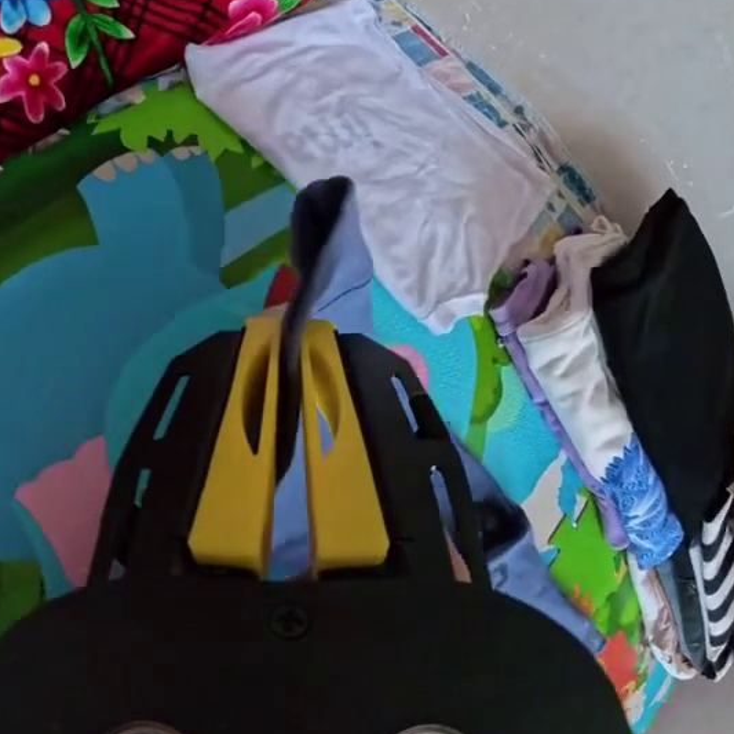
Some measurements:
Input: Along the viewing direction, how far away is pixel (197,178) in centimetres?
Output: 33.5
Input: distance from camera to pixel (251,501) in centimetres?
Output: 6.7
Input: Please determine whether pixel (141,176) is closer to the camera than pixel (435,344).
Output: yes
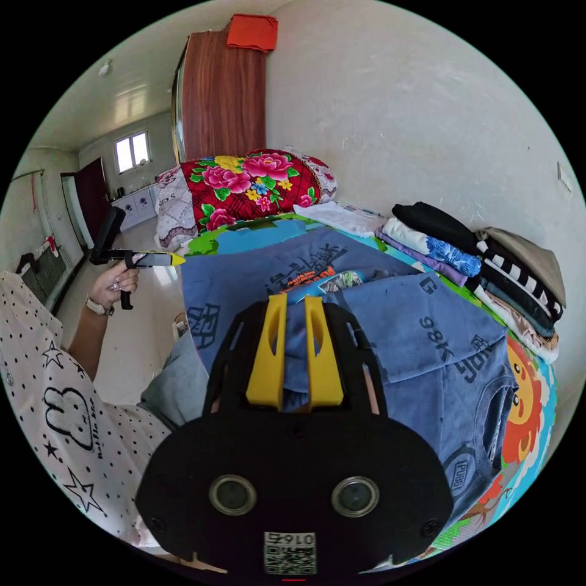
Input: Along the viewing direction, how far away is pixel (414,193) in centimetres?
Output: 70.4
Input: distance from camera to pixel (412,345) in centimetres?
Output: 26.9
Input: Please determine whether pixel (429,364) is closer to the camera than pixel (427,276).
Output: yes
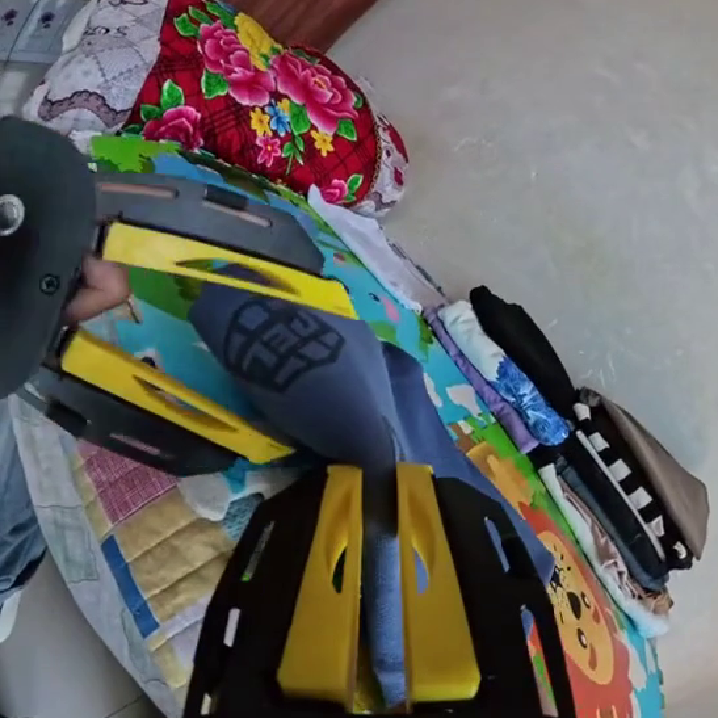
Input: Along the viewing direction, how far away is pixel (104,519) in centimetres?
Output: 23.0
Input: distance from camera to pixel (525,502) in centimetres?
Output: 59.1
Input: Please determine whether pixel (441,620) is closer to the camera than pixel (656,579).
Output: yes
